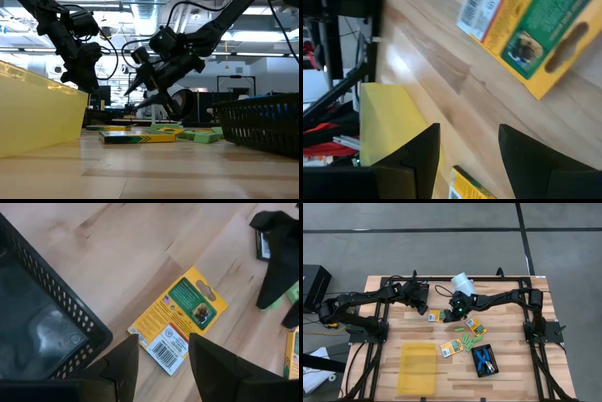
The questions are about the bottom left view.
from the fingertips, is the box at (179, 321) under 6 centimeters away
No
